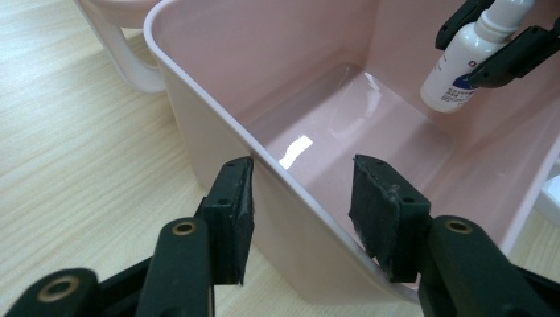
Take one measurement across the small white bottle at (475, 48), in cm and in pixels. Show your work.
Physical span ≈ 2.2 cm
Opposite edges: (455, 35), (488, 57)
Span in pixels = √((488 − 455)² + (57 − 35)²) = 40 px
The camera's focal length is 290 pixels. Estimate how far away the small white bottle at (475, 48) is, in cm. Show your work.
Distance from the camera = focal length × physical span ÷ span in pixels = 290 × 2.2 ÷ 40 = 15.9 cm
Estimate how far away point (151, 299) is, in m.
0.049
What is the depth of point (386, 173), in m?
0.085
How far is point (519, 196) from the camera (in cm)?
9.6
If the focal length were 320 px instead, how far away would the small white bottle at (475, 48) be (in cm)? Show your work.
Distance from the camera = focal length × physical span ÷ span in pixels = 320 × 2.2 ÷ 40 = 17.6 cm
